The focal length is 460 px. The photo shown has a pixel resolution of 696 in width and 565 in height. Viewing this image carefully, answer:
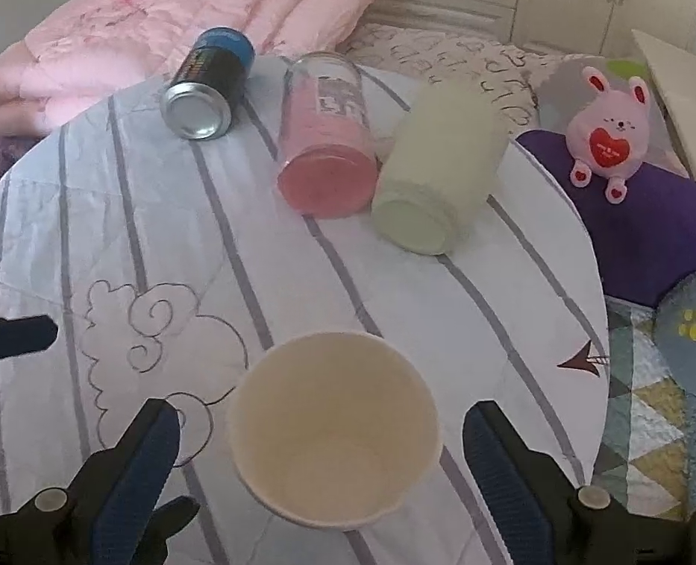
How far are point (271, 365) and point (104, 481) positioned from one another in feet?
0.28

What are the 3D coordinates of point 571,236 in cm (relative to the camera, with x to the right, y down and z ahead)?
(16.5, -3.4, 31.0)

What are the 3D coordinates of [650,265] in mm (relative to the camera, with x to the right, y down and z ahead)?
(447, -26, 574)

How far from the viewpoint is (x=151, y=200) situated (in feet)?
1.09

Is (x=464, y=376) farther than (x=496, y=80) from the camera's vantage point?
No

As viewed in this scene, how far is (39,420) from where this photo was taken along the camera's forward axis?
0.23 metres

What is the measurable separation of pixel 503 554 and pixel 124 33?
114.6 centimetres

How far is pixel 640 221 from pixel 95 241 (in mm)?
643

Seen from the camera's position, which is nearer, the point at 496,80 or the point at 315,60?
the point at 315,60

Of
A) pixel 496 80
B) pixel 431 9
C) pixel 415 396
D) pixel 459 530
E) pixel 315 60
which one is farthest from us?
pixel 431 9

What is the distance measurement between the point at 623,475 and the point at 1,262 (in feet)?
2.44

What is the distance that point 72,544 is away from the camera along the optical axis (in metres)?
0.06

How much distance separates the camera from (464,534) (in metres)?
0.20

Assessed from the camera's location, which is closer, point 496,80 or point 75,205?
point 75,205

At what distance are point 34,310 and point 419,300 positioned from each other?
266 mm

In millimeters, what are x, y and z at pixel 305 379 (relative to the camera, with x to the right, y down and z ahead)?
(-15, 36, 165)

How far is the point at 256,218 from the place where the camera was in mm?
318

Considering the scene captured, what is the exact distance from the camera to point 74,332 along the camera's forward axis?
0.26 meters

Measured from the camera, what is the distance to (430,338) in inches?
10.35

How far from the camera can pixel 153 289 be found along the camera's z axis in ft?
0.93

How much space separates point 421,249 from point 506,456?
8.28 inches

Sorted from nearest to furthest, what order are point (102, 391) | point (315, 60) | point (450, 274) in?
point (102, 391) → point (450, 274) → point (315, 60)

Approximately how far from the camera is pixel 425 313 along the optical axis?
27.3 cm
